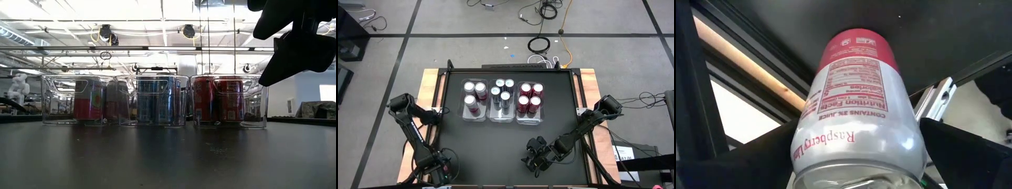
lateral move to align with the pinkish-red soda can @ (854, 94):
left: 0.2 in
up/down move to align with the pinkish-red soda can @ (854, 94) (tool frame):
up: 1.2 in
